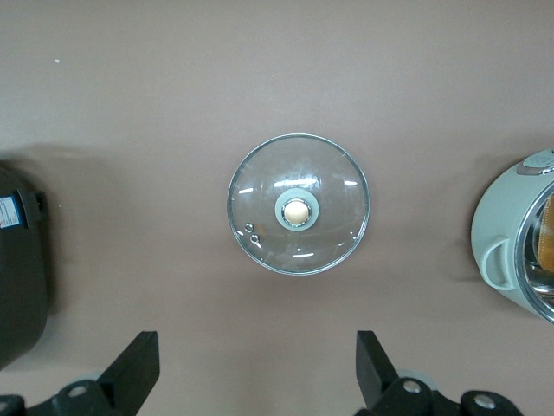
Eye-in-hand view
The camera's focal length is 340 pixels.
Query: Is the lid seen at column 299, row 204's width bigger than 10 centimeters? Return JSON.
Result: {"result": true}
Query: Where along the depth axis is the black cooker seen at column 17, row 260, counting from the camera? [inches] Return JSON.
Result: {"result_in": 20}
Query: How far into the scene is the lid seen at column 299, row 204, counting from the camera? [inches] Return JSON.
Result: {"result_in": 21}
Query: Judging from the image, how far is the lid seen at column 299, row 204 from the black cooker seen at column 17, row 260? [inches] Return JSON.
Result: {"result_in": 18}
